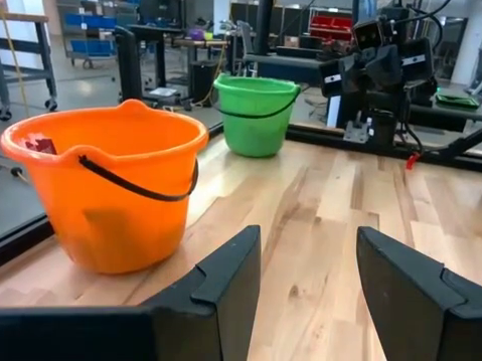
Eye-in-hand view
Query: How much farther forward along the tool axis is the orange bucket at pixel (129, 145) than the fingertips?
Result: ~273 mm.
Query: how far left or right do the fingers have to go to be in line with the orange bucket
Result: 187 mm left.
